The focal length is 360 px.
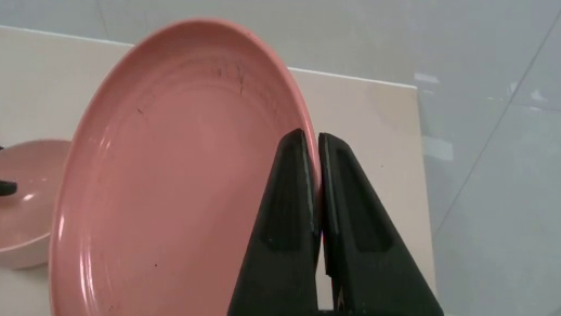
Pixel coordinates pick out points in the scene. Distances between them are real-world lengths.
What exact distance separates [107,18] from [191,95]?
0.597 meters

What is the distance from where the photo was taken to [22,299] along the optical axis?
0.368 metres

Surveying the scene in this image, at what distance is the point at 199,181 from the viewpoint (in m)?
0.199

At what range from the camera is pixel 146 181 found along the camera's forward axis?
0.227 metres

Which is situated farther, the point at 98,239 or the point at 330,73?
the point at 330,73

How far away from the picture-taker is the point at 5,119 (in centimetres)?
59.2

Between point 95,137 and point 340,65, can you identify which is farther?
point 340,65

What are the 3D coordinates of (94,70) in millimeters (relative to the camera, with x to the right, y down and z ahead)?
(-374, -175, 712)

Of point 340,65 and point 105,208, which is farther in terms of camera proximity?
point 340,65

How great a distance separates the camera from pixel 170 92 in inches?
8.57

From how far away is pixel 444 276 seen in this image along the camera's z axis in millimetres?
1008

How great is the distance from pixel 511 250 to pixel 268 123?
97.3cm

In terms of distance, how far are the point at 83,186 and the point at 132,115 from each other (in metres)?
0.060

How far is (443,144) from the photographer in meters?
0.714

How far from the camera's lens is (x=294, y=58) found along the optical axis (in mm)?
653

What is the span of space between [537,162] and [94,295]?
2.612 feet

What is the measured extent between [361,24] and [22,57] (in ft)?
2.283

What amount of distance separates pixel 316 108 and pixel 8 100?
553 mm

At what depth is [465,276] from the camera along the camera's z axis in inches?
39.53

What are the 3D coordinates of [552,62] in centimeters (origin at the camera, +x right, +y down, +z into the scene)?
(44.3, -15.6, 56.2)

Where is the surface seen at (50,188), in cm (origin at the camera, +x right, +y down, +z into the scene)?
(-26.5, 3.6, 40.9)
